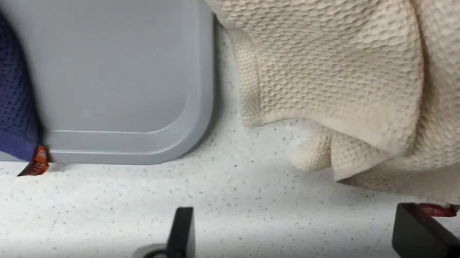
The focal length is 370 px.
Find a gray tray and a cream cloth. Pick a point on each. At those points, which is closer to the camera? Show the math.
Gray tray: pixel (115, 65), depth ≈ 25.9 cm
Cream cloth: pixel (354, 75), depth ≈ 22.3 cm
Comparison: 22.3 < 25.9
Closer to the camera: cream cloth
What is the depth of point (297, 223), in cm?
33.6
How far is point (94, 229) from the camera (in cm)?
34.9
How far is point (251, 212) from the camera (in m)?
0.331
